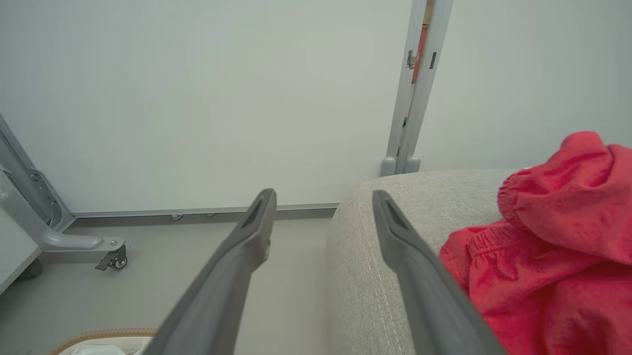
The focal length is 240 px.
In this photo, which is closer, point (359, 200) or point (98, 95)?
point (359, 200)

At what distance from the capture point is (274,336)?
1.651 ft

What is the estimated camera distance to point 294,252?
0.68 metres

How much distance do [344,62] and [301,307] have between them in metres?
0.56

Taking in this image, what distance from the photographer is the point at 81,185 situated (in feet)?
2.12

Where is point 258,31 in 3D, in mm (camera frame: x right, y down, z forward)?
(-116, -295, 484)

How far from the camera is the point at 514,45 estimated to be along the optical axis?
522 millimetres

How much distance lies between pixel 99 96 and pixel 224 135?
0.28 metres

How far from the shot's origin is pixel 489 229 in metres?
0.18

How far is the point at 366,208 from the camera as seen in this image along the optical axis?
1.135 feet

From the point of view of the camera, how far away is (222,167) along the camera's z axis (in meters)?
0.65

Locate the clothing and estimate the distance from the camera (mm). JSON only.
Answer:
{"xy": [547, 262], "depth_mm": 142}

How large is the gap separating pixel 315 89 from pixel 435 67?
0.28 metres

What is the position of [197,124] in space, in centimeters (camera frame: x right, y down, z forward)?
(-28.6, -12.6, 58.1)

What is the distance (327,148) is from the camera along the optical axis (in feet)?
2.10

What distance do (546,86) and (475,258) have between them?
658 millimetres

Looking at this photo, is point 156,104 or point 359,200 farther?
point 156,104
